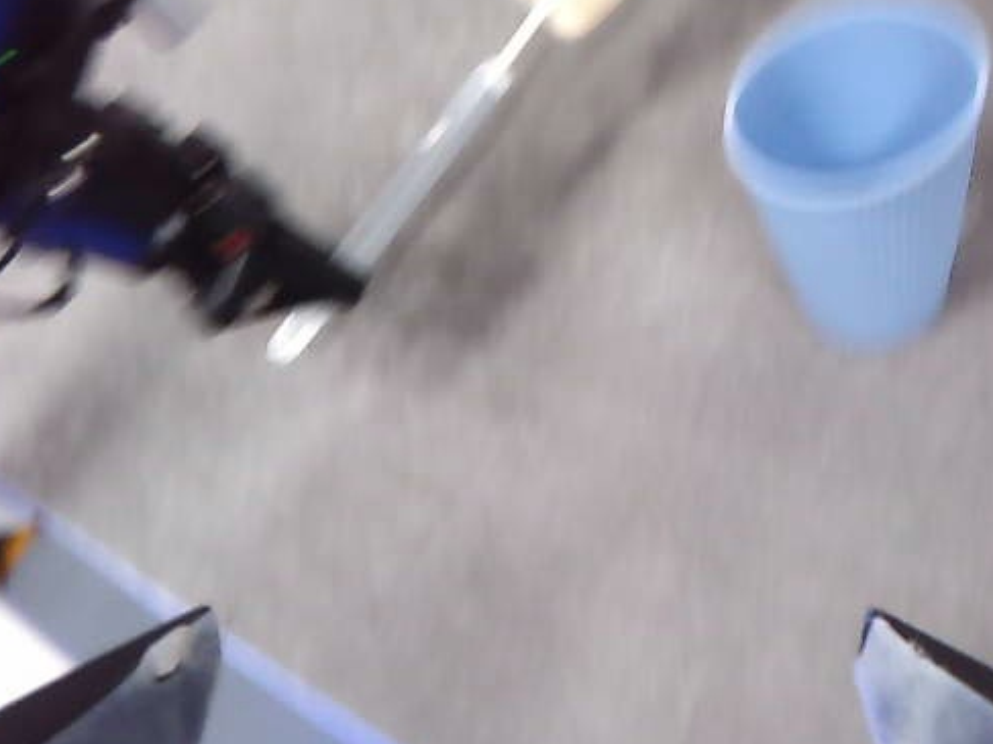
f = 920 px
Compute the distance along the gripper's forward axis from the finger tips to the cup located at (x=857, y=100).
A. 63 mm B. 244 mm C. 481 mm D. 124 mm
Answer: B
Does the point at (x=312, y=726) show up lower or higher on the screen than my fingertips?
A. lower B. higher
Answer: A
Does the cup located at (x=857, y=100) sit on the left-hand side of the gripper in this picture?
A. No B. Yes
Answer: A
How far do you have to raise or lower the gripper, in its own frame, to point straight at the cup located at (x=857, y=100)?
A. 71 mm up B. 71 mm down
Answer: A
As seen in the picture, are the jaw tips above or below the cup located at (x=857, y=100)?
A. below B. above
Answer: A
